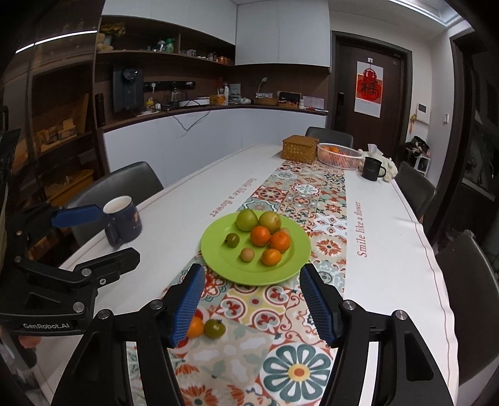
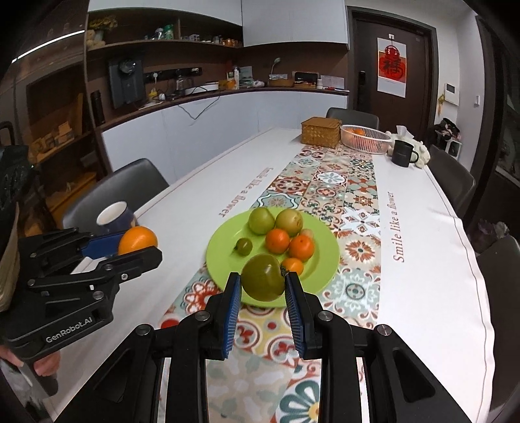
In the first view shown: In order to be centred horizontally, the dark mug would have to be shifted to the right.
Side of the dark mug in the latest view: right.
